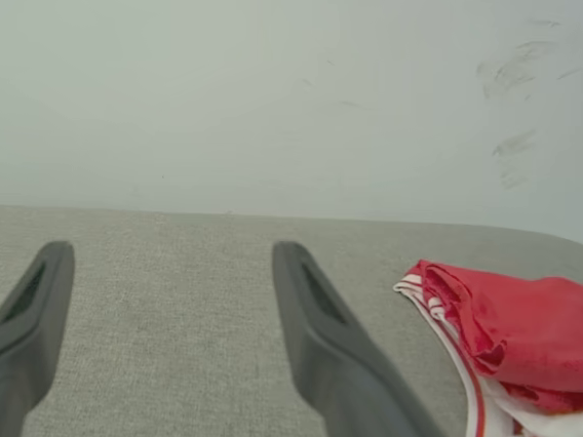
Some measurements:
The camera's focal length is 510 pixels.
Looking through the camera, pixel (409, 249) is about 45.8 cm away.
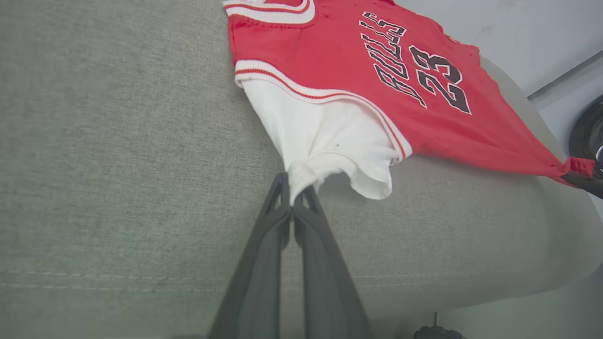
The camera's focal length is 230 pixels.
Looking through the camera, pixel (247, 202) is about 14.9 cm away.
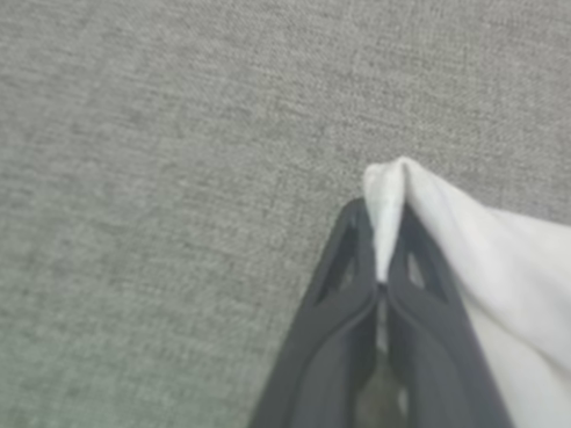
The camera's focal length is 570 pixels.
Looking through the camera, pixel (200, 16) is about 12.9 cm away.
